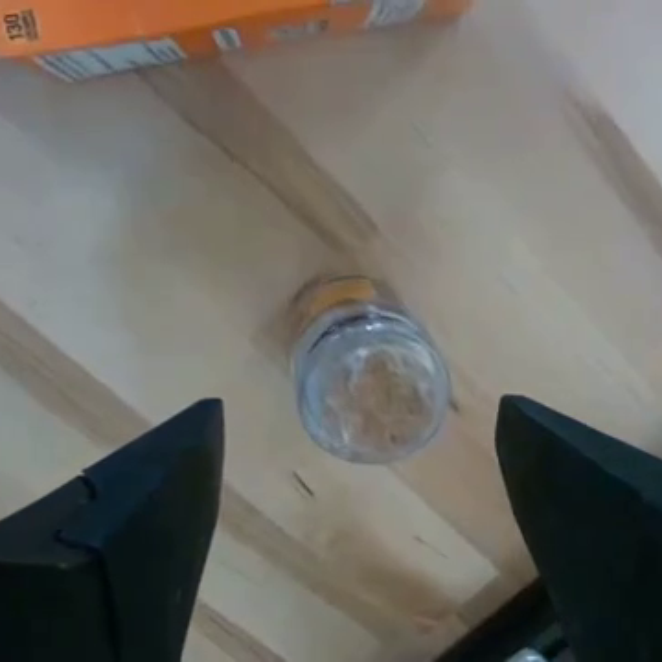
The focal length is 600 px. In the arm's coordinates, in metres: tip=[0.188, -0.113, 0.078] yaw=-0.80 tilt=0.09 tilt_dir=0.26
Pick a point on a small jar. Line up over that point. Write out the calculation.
Small jar: at (368, 365)
Spot straight below the gripper: (356, 365)
Offset right in the picture ≈ 0.003 m
Offset up in the picture ≈ 0.000 m
Picture right, in the arm's axes = (cos(yaw), sin(yaw)) = (cos(-0.80), sin(-0.80)) = (0.697, -0.717)
Picture up, in the arm's axes = (-sin(yaw), cos(yaw)) = (0.717, 0.697)
Move = offset right × picture right + offset up × picture up = 0.003 × (0.697, -0.717) + 0.000 × (0.717, 0.697) = (0.002, -0.002) m
New position = tip + move = (0.188, -0.113) + (0.002, -0.002) = (0.190, -0.115) m
Length of the move = √(0.002² + (-0.002)²) = 0.003 m
Lined up before the move (within 0.02 m)? 0.003 < 0.02, so yes
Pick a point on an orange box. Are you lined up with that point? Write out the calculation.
Orange box: at (87, 37)
Spot straight below the gripper: (356, 365)
Offset right in the picture ≈ -0.060 m
Offset up in the picture ≈ 0.073 m
Picture right, in the arm's axes = (cos(yaw), sin(yaw)) = (cos(-0.80), sin(-0.80)) = (0.697, -0.717)
Picture up, in the arm's axes = (-sin(yaw), cos(yaw)) = (0.717, 0.697)
Move = offset right × picture right + offset up × picture up = -0.060 × (0.697, -0.717) + 0.073 × (0.717, 0.697) = (0.011, 0.094) m
New position = tip + move = (0.188, -0.113) + (0.011, 0.094) = (0.199, -0.019) m
Length of the move = √(0.011² + 0.094²) = 0.095 m
Lined up (within 0.02 m)? 0.095 ≥ 0.02, so no
